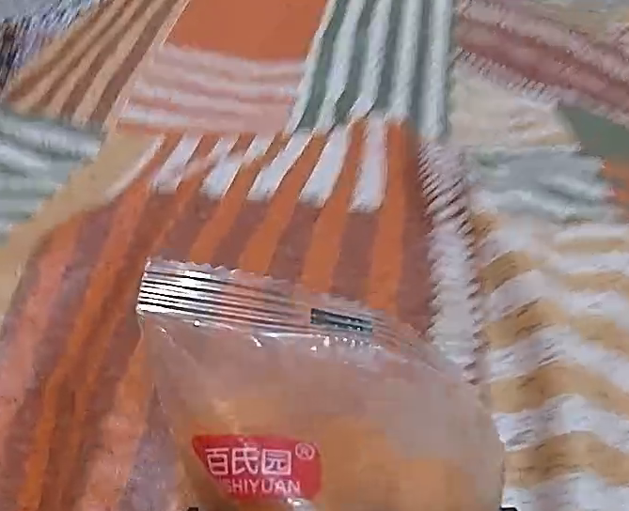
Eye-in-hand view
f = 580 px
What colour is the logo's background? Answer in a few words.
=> It is red.
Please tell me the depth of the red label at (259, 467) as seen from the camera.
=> ~9.4 cm.
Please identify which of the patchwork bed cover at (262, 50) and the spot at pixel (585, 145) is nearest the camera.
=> The spot at pixel (585, 145).
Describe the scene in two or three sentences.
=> A clear plastic packet with something orange inside lies at the bottom of the view, with a red label printed in white characters. Behind it is a patterned fabric with stripes and patches in orange, brown, green, white and tan.
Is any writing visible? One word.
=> Yes
